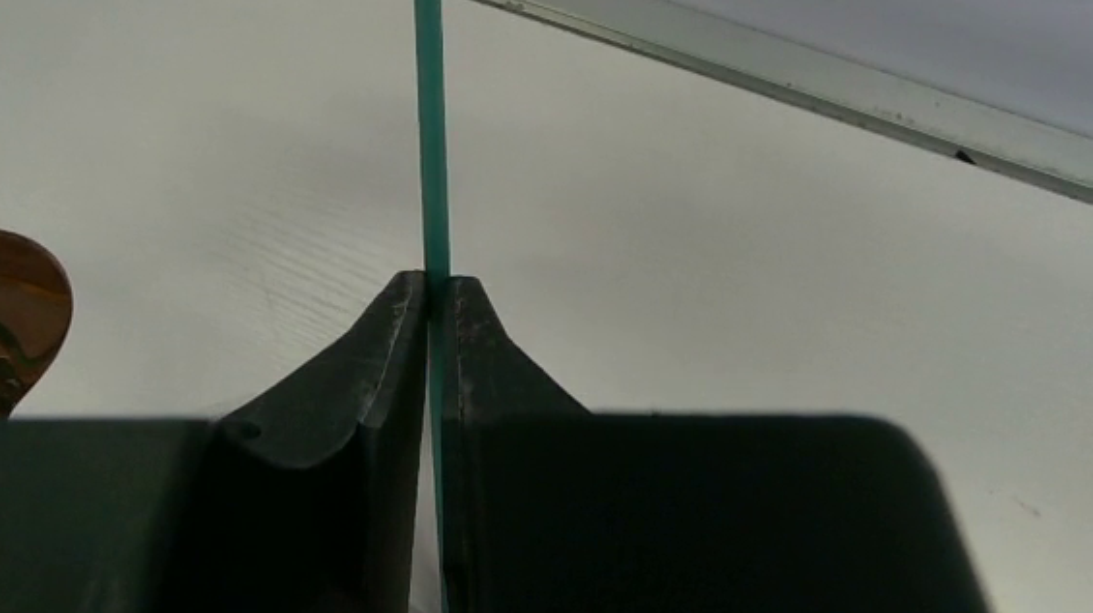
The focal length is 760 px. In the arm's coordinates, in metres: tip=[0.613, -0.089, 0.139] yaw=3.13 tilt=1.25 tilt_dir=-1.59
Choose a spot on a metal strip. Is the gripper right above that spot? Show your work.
Metal strip: pixel (724, 47)
Going straight down, the gripper lands at: (444, 375)
Error right in the picture: about 0.107 m
Error up in the picture: about 0.125 m
Picture right, in the arm's axes = (cos(yaw), sin(yaw)) = (cos(3.13), sin(3.13)) = (-1.000, 0.012)
Picture up, in the arm's axes = (-sin(yaw), cos(yaw)) = (-0.012, -1.000)
Move = error right * picture right + error up * picture up = 0.107 * (-1.000, 0.012) + 0.125 * (-0.012, -1.000) = (-0.108, -0.124) m
Target = tip + move = (0.613, -0.089) + (-0.108, -0.124) = (0.505, -0.213) m
Length of the move = sqrt((-0.108)^2 + (-0.124)^2) = 0.164 m
Lined up (within 0.02 m)? 0.164 >= 0.02, so no
